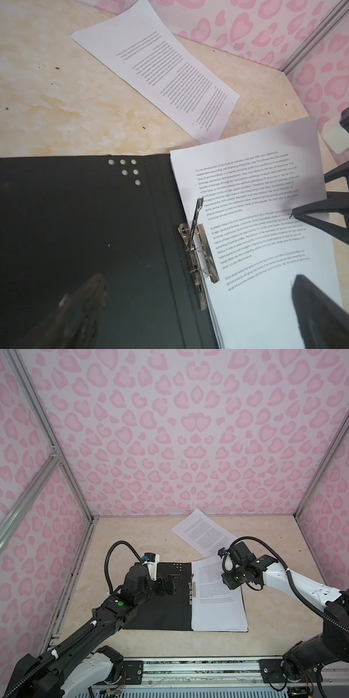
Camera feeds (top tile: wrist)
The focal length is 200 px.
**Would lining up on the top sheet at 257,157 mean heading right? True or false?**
true

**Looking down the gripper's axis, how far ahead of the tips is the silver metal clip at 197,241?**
About 13.0 cm along the axis.

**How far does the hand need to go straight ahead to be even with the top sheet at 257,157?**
Approximately 20.9 cm.

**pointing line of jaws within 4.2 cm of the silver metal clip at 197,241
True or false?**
false

